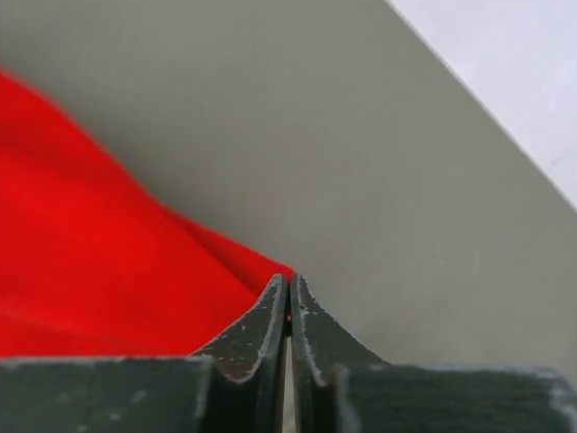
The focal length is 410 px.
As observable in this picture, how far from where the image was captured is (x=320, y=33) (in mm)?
450

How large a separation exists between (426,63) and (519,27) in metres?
0.104

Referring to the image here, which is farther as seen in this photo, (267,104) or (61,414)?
(267,104)

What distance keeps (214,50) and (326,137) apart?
14.4 centimetres

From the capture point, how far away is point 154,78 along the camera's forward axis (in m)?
0.391

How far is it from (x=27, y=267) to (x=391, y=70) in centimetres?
40.6

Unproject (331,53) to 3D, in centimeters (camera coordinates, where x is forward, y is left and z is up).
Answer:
(44.9, -4.8, 18.0)

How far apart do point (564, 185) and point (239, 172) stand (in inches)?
15.92

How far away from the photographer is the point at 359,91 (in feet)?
1.474

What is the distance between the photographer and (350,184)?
424 millimetres

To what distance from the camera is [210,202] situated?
38.3 centimetres

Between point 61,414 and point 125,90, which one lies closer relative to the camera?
point 61,414

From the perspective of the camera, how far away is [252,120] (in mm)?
409

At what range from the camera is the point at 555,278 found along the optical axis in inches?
18.64

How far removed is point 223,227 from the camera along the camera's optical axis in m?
0.381

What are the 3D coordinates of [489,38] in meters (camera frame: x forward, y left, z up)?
(0.435, -0.219, 0.193)

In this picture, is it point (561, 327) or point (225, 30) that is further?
point (561, 327)

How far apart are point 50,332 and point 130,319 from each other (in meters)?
0.050

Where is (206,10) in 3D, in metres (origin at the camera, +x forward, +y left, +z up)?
(0.419, 0.083, 0.210)

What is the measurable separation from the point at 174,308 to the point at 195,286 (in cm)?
2.1

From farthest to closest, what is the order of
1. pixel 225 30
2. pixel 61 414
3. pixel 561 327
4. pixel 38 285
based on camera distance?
pixel 561 327 > pixel 225 30 > pixel 38 285 > pixel 61 414

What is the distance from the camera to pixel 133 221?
0.296 m

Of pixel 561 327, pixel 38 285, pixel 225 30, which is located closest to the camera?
pixel 38 285
